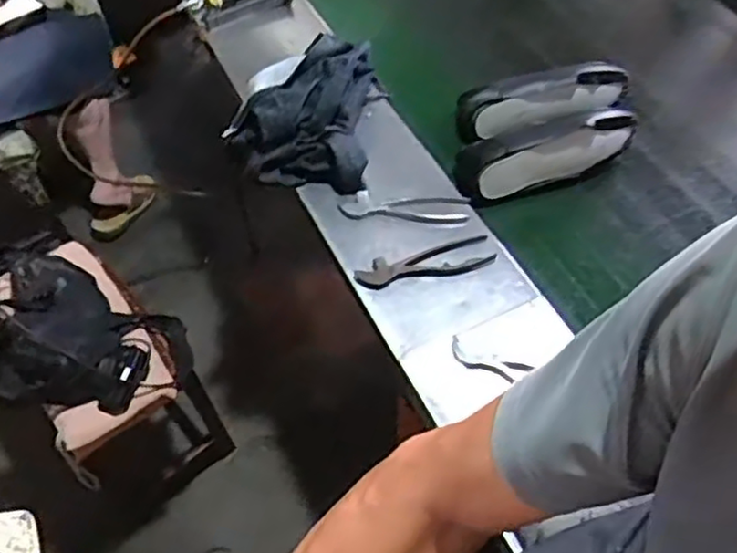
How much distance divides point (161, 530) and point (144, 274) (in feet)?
2.13

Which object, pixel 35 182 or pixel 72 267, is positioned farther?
pixel 35 182

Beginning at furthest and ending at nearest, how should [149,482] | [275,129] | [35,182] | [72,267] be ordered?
[35,182] → [149,482] → [72,267] → [275,129]

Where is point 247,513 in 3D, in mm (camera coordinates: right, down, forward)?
(-256, 502, 1480)

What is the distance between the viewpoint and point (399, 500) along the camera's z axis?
16.31 inches

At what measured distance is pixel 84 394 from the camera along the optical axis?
116.6 cm

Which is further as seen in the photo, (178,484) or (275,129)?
(178,484)

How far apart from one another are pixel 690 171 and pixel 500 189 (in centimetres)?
34.9

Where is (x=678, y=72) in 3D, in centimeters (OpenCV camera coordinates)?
(61.2, -40.3, 137.8)

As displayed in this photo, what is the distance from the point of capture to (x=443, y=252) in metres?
1.01

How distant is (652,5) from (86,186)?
1.49 meters

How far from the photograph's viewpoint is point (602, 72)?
1.17 meters

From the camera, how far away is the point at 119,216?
2.01 meters

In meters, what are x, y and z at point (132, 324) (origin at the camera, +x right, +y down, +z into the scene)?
(-0.431, 0.088, 1.275)

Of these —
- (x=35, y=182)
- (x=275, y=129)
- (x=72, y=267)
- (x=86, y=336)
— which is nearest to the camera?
(x=275, y=129)

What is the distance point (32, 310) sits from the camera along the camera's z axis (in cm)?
119.1

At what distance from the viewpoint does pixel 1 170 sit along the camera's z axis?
155.1 cm

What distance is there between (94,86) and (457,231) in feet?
3.95

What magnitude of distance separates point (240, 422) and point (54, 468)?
0.38 metres

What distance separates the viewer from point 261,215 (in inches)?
55.25

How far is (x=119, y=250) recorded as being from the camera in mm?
1752

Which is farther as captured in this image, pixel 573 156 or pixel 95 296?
pixel 95 296

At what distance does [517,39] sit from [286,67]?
528mm
